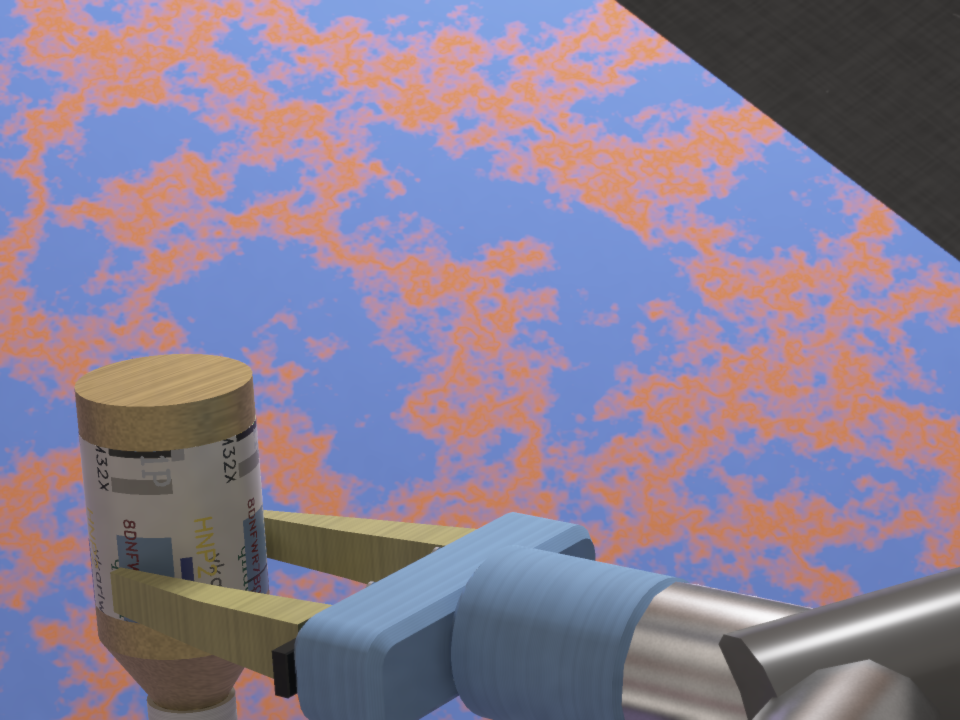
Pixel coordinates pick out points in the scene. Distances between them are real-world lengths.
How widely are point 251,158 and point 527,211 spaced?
0.130 meters

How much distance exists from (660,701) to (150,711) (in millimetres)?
220

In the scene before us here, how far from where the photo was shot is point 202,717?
938mm

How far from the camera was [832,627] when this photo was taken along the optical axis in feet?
2.522

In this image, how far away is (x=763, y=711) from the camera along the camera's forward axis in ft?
2.437

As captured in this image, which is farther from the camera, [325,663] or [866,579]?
[866,579]

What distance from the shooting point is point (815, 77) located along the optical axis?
7.577ft

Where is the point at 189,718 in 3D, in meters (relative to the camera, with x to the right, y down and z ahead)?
(-0.097, 0.120, 0.937)

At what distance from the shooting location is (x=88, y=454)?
90.9 cm

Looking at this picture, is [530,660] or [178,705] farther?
[178,705]

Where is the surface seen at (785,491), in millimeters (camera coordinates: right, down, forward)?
(128, 55, 1176)

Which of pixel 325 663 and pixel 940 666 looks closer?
pixel 940 666

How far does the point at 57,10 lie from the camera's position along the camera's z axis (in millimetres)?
1342

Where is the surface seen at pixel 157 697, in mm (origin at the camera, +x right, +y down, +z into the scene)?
(-108, 113, 937)

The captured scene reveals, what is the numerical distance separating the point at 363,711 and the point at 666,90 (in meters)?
0.563

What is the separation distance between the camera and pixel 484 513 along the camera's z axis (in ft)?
3.823

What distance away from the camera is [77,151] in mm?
1286

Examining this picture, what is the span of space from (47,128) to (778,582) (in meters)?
0.405

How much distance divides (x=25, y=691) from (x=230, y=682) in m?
0.194

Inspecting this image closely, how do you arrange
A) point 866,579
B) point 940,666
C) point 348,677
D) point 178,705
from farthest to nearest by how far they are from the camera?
point 866,579 > point 178,705 > point 348,677 > point 940,666

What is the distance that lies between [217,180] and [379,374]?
13.5cm

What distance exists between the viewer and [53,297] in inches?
48.48

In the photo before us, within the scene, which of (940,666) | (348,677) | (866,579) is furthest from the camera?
(866,579)
